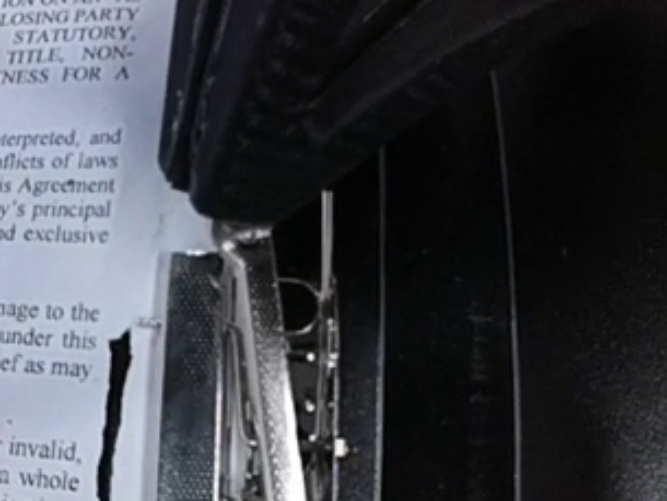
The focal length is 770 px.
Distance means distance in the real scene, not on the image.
distance from point (630, 68) to point (473, 237): 49 millimetres
point (622, 112) distance from lens: 131 millimetres
point (473, 237) depth: 119 millimetres
